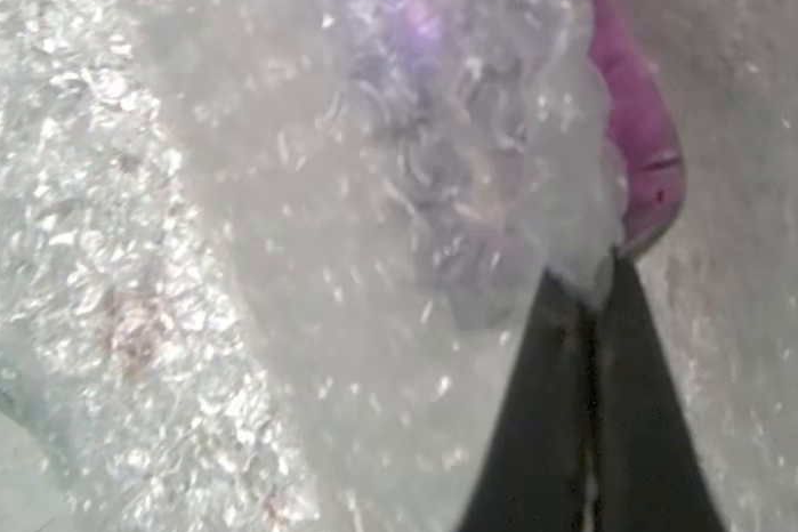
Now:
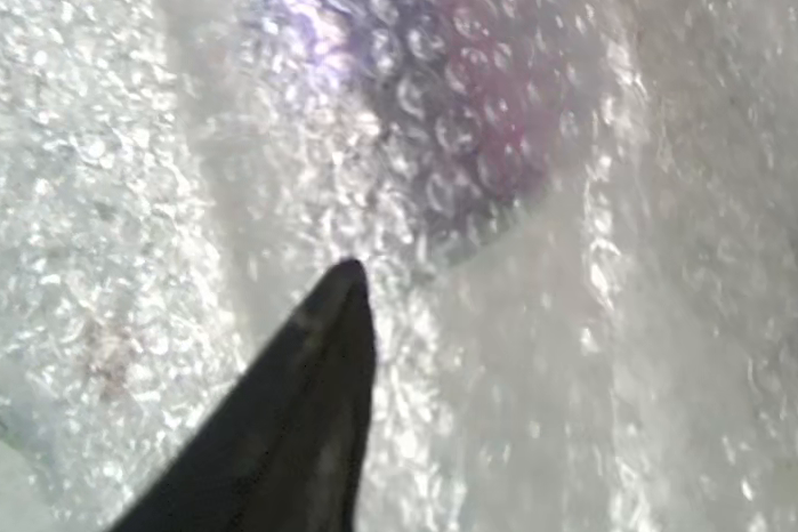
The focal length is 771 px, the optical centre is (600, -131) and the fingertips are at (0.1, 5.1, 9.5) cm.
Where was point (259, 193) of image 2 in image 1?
[319, 156]
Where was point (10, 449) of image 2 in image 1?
[18, 426]
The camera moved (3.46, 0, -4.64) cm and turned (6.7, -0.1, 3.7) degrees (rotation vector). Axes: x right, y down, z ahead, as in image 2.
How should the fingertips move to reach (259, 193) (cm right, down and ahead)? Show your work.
Same point in image 1: (319, 156)
Lens distortion: small
Without the rotation = (319, 156) rotated by (-6.7, 0.1, -3.7) degrees = (328, 282)
Parallax in y = 282 - 193 = 89 px
Pixels from centre = 282 - (-131) = 413 px
Depth = (focal length * move down - pixels from centre * move ahead) / parallax = (771 * 0 - 413 * (-4.64)) / 89 = (0 - (-1916.32)) / 89 = 1916.32 / 89 = 21.5 cm
Right of the camera ~ -9.6 cm
Down from the camera ~ 8.5 cm
From the fingertips = (right, down, depth) - fingertips = (-9.6, 8.5, 21.5) - (0.1, 5.1, 9.5) = (-9.7, 3.4, 12.0) cm
Would closing now pinch that exact spot? no
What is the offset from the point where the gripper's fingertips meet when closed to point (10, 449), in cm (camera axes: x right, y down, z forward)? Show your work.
Same point in image 1: (18, 426)
Lens distortion: small
Without the rotation = (18, 426) rotated by (-6.7, 0.1, -3.7) degrees = (4, 618)
Parallax in y = 618 - 449 = 169 px
Pixels from centre = 618 - (-131) = 749 px
Depth = (focal length * move down - pixels from centre * move ahead) / parallax = (771 * 0 - 749 * (-4.64)) / 169 = (0 - (-3475.36)) / 169 = 3475.36 / 169 = 20.6 cm
Right of the camera ~ -15.8 cm
Down from the camera ~ 14.5 cm
From the fingertips = (right, down, depth) - fingertips = (-15.8, 14.5, 20.6) - (0.1, 5.1, 9.5) = (-15.9, 9.4, 11.1) cm
Would closing now pinch that exact spot? no
